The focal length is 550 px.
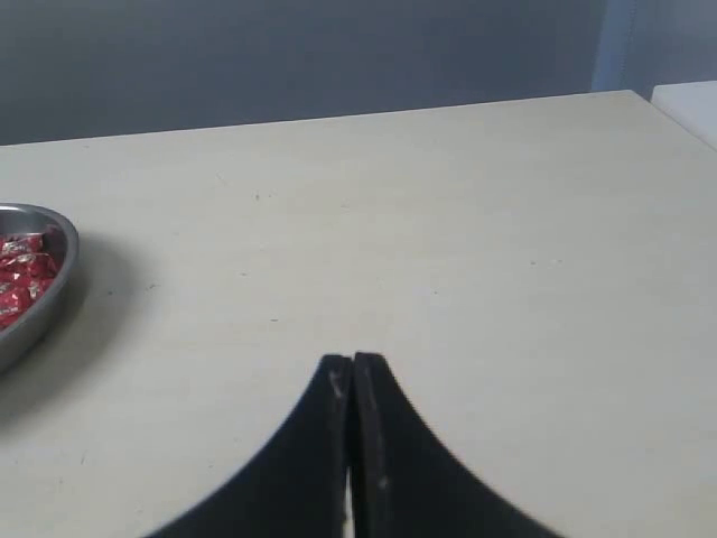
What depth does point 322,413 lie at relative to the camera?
3.51 inches

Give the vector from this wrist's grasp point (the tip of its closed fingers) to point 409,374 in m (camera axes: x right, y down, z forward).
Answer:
(0.032, 0.046, 0.217)

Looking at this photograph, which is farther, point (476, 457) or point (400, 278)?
point (400, 278)

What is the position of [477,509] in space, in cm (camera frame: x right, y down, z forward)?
(1.4, 3.1, 6.5)

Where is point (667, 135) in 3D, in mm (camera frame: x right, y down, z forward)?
(312, -113, 562)

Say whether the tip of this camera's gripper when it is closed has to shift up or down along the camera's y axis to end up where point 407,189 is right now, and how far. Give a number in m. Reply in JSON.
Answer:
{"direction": "up", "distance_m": 0.084}

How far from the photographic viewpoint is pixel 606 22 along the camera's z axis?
2.441 ft

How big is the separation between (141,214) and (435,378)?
12.24 inches

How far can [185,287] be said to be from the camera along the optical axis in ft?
1.353

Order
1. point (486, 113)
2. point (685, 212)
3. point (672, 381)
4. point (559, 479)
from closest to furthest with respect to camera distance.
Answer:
point (559, 479), point (672, 381), point (685, 212), point (486, 113)

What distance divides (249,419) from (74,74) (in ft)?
1.998

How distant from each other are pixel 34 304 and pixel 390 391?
1.080 feet

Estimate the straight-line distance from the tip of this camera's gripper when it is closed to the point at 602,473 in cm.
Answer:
21.8

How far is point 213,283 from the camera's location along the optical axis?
414 mm

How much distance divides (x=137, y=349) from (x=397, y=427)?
0.320 m

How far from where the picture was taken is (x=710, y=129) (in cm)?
57.0

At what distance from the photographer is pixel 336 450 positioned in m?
0.079

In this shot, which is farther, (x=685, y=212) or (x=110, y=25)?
(x=110, y=25)

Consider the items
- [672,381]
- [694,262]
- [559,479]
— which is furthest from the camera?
[694,262]

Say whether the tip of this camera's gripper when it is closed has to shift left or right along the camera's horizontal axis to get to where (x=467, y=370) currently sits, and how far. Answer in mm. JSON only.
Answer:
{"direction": "right", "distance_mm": 68}

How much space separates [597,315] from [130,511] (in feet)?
0.982

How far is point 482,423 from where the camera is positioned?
1.007ft

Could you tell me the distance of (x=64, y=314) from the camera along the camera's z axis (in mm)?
398

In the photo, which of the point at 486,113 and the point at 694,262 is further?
the point at 486,113

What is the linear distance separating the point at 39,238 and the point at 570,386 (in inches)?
15.94

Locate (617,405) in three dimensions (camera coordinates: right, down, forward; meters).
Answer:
(0.146, 0.089, 0.312)

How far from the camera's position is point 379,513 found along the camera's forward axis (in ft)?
0.210
